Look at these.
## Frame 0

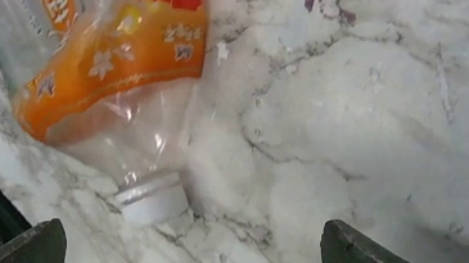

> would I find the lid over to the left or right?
left
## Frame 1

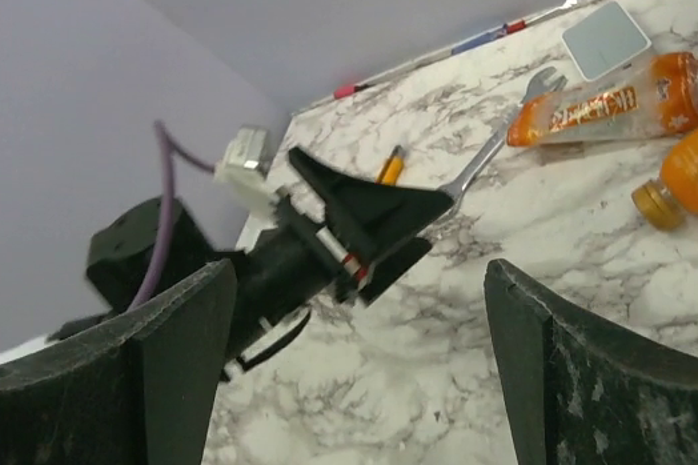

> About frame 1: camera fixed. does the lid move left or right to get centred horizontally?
left
